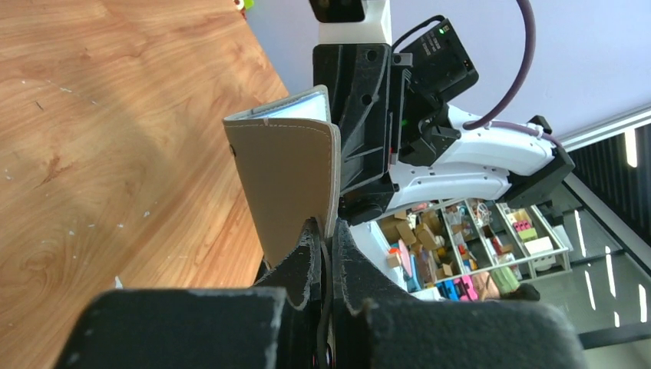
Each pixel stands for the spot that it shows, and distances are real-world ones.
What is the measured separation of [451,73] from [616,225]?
5039mm

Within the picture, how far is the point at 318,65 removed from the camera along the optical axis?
0.252 m

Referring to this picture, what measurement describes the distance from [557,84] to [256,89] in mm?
626

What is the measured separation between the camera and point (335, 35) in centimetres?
26.1

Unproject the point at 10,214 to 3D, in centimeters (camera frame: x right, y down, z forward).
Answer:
(-18.6, 1.5, 19.0)

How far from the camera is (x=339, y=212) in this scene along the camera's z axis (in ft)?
1.619

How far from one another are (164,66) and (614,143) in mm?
4939

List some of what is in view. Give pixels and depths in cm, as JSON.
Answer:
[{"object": "card holder", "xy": [287, 177], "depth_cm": 14.4}]

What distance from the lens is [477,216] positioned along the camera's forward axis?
4.727 meters

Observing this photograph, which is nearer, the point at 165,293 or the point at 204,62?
the point at 165,293

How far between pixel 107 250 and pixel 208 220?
11.0 centimetres

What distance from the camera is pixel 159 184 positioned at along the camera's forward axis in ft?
0.979

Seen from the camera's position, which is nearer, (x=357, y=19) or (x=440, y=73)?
(x=357, y=19)

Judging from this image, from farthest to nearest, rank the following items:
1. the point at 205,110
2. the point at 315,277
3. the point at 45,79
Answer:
the point at 205,110 → the point at 45,79 → the point at 315,277

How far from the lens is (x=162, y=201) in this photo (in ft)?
0.963

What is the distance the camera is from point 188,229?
1.016ft

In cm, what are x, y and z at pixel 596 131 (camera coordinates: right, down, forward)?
(59.2, -12.5, 73.5)

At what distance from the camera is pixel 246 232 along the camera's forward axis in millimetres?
392
